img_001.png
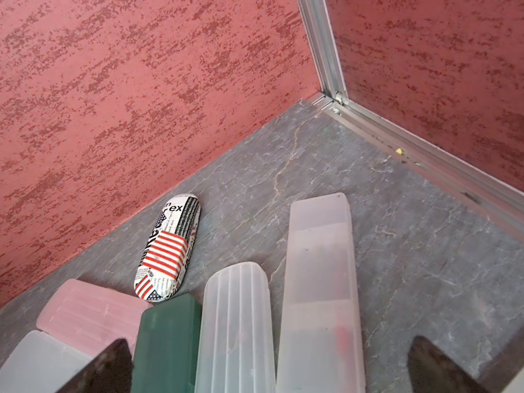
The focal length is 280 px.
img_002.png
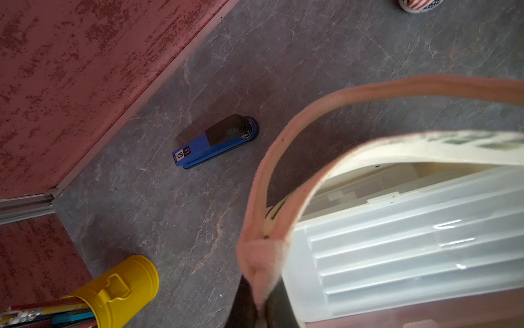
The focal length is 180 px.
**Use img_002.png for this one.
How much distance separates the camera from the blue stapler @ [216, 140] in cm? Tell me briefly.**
It's roughly 28.2 centimetres from the lens.

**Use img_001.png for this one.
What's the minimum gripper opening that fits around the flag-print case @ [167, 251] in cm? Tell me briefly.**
I'd say 6.5 centimetres.

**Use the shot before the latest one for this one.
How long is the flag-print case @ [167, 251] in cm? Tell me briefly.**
around 15.6 centimetres

